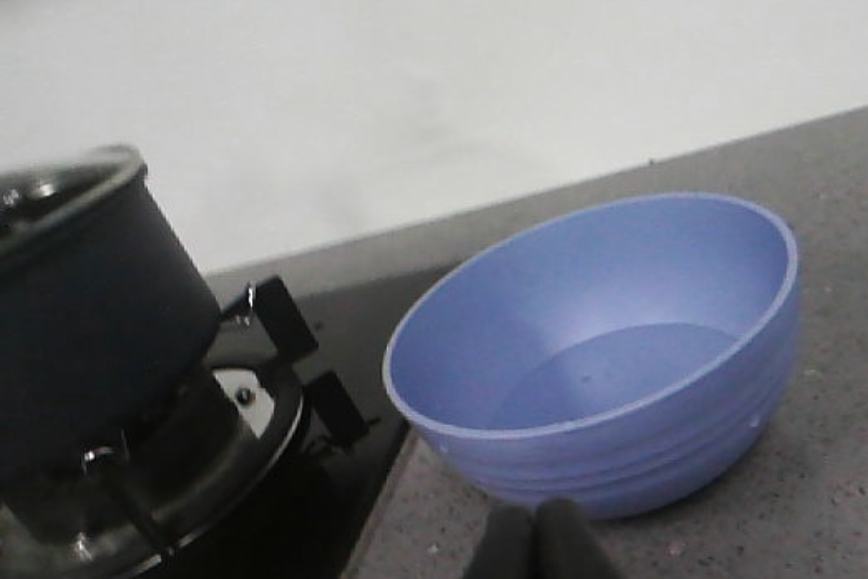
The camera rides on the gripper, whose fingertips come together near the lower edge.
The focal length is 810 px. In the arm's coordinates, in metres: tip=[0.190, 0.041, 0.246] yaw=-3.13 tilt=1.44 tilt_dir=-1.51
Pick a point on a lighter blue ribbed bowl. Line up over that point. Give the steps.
Lighter blue ribbed bowl: pixel (599, 364)
Going straight down, the gripper lands: below the image
Error right in the image ≈ -0.004 m
Error up in the image ≈ 0.214 m
Image right, in the arm's axes = (cos(yaw), sin(yaw)) = (cos(-3.13), sin(-3.13)) = (-1.000, -0.012)
Image up, in the arm's axes = (-sin(yaw), cos(yaw)) = (0.012, -1.000)
Move = error right * image right + error up * image up = -0.004 * (-1.000, -0.012) + 0.214 * (0.012, -1.000) = (0.007, -0.214) m
New position = tip + move = (0.190, 0.041) + (0.007, -0.214) = (0.197, -0.173) m
Length of the move = sqrt(0.007^2 + (-0.214)^2) = 0.214 m
Lined up before the move (within 0.02 m)? 0.214 >= 0.02, so no
